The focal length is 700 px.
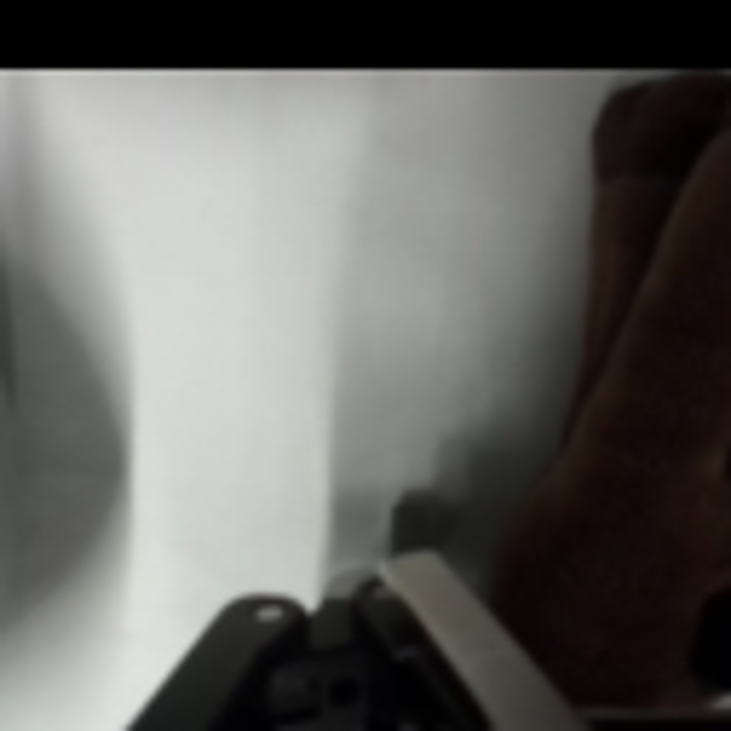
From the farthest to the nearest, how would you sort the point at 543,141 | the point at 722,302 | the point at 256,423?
the point at 256,423, the point at 543,141, the point at 722,302

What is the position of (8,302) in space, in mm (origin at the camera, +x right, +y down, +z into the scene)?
(-78, -13, 162)

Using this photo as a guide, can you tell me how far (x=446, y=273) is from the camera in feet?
0.48

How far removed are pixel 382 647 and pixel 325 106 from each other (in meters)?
0.10

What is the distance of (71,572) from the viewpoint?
0.567 ft

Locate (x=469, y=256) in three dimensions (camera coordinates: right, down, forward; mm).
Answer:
(21, -22, 144)

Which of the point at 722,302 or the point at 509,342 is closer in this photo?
the point at 722,302

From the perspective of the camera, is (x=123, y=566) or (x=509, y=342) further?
(x=123, y=566)

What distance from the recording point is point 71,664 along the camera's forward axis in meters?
0.18

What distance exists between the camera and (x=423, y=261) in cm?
14.6

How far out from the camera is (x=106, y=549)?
0.558 ft

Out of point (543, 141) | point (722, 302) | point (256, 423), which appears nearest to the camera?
point (722, 302)

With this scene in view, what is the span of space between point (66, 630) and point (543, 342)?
0.452 feet

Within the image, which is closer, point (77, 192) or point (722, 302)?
point (722, 302)

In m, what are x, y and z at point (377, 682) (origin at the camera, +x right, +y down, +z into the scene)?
(0.002, 0.044, 0.093)

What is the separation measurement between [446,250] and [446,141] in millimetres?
21

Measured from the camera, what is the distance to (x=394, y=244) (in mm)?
146

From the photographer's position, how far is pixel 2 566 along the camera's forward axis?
0.14 m

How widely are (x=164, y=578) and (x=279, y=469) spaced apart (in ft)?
0.14

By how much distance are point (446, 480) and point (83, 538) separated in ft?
0.29

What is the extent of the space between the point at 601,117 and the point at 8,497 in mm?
136

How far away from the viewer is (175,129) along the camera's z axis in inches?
5.86

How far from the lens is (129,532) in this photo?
0.552ft
